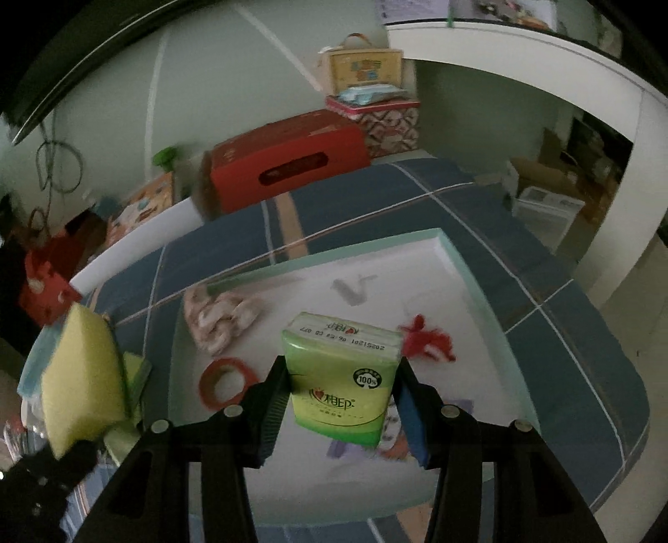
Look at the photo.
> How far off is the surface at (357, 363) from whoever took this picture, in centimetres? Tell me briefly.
Maybe 9.0 centimeters.
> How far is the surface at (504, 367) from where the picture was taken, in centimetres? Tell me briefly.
About 17.7 centimeters.
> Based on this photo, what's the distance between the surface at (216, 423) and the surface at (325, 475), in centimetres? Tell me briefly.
It comes to 14.0 centimeters.
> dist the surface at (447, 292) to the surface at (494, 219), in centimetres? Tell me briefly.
Straight line: 15.3 centimeters.
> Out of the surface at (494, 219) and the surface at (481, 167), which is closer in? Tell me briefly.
The surface at (494, 219).
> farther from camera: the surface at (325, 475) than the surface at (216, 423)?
yes
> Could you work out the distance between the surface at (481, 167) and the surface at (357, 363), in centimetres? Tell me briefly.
Just about 123.6 centimeters.
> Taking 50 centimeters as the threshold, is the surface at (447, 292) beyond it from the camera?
no
